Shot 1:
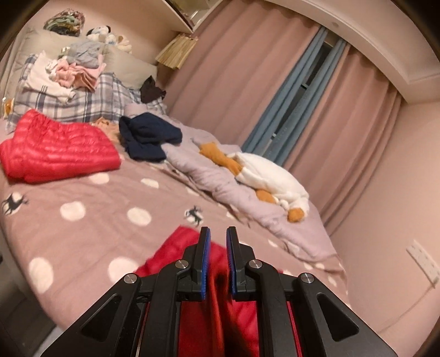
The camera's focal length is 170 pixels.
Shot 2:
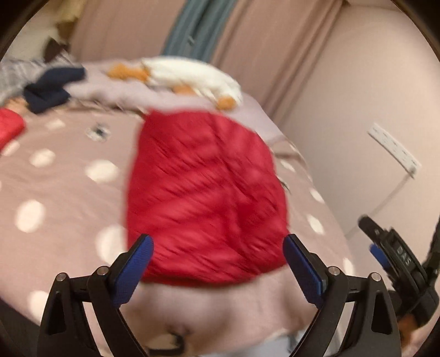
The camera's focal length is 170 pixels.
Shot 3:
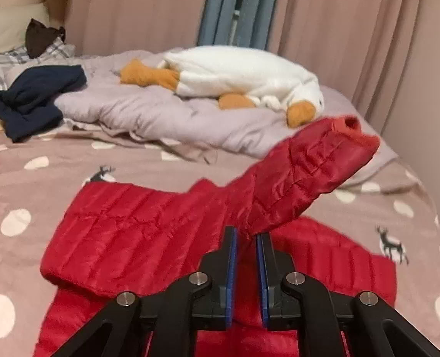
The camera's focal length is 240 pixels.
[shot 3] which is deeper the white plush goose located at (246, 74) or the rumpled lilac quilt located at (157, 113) the white plush goose
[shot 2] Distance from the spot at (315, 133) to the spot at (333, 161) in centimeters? 27.9 cm
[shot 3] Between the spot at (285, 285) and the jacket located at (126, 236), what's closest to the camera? the spot at (285, 285)
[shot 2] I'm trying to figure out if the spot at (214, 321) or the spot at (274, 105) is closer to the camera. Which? the spot at (214, 321)
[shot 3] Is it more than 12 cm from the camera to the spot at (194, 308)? no
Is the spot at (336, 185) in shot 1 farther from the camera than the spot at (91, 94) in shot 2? yes
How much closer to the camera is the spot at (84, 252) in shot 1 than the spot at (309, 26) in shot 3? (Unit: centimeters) 76.2 cm
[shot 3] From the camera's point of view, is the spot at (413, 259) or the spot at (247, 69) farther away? the spot at (247, 69)
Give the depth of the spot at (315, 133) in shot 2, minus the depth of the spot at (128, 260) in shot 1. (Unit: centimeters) 78.4 cm
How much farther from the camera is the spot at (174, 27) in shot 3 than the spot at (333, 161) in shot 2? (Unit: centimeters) 20.3 cm
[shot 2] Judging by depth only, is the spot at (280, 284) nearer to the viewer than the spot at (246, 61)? yes
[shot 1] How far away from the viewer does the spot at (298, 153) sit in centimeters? 127.7 cm
